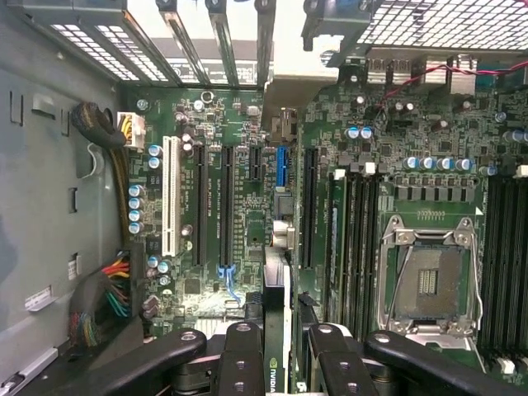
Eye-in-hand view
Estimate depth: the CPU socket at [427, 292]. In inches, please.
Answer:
Around 9.9 in
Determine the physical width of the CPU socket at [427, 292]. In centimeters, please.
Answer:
Around 7.8 cm
